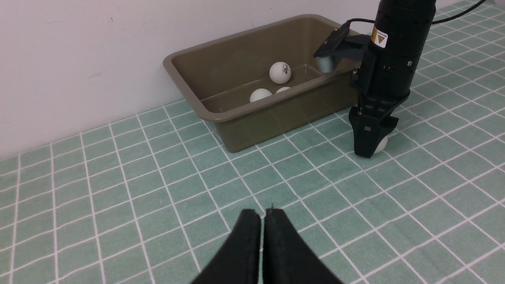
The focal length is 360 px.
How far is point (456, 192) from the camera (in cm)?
43.3
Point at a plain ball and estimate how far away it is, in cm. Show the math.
Position in the image: (279, 69)
Edge pixels: (269, 72), (291, 72)
Span in pixels = 291 - 269 = 22 px
True span ≈ 3.9 cm
Depth = focal length · true span / span in pixels = 360 · 3.9 / 22 = 63.8 cm
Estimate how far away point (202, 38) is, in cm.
63.2
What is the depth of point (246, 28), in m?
0.660
